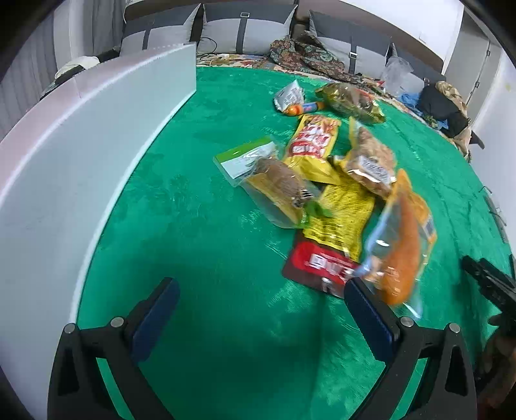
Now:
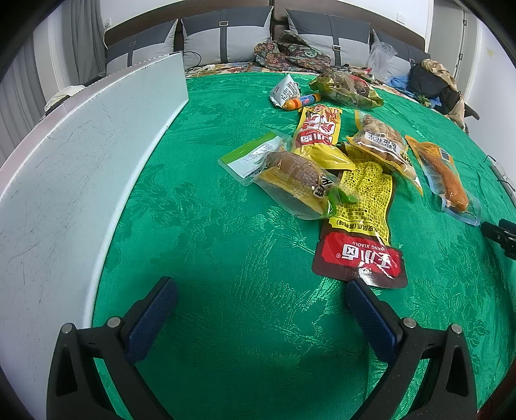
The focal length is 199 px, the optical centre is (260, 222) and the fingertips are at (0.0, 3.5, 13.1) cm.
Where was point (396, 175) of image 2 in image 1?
[380, 195]
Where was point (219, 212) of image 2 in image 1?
[206, 208]
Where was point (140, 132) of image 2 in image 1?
[145, 121]
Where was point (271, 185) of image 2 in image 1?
[256, 190]
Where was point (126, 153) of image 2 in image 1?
[129, 140]
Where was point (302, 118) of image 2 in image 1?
[300, 126]
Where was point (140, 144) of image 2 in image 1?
[143, 131]
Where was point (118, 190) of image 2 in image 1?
[118, 174]
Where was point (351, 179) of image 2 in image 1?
[332, 194]
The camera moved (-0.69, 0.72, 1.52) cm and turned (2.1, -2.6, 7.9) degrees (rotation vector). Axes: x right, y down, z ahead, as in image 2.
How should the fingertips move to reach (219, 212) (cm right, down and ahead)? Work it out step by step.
Match in image 1: (206, 208)
Lens distortion: small
Corrected for the turn = (206, 208) rotated by (-2.1, 2.6, -7.9) degrees = (215, 222)
Disparity in y = 222 − 212 = 10 px
Pixels from centre = 222 − 222 = 0 px
Depth = (focal length × move down − pixels from centre × move ahead) / disparity = (199 × 0.72 − 0 × 1.52) / 10 = (143.28 − 0) / 10 = 143.28 / 10 = 14.3 cm
Right of the camera = (x − centre x) × depth / focal length = (219 − 260) × 14.3 / 199 = -2.9 cm
Down from the camera = (y − centre y) × depth / focal length = (212 − 222) × 14.3 / 199 = -0.7 cm
Offset = (right, down, depth) − fingertips = (-2.9, -0.7, 14.3) − (0.0, 3.5, 13.1) = (-2.9, -4.2, 1.2) cm
Is that point where the fingertips would close? no
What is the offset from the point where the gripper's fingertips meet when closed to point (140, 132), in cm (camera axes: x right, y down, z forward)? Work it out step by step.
Match in image 1: (145, 121)
Lens distortion: significant, but it mostly cancels in the depth
Corrected for the turn = (145, 121) rotated by (-2.1, 2.6, -7.9) degrees = (147, 148)
Disparity in y = 148 − 132 = 16 px
Pixels from centre = 148 − 222 = -74 px
Depth = (focal length × move down − pixels from centre × move ahead) / disparity = (199 × 0.72 − (-74) × 1.52) / 16 = (143.28 − (-112.48)) / 16 = 255.76 / 16 = 16.0 cm
Right of the camera ≈ -12.3 cm
Down from the camera ≈ -9.1 cm
Offset = (right, down, depth) − fingertips = (-12.3, -9.1, 16.0) − (0.0, 3.5, 13.1) = (-12.3, -12.6, 2.9) cm
Is that point where the fingertips would close? no
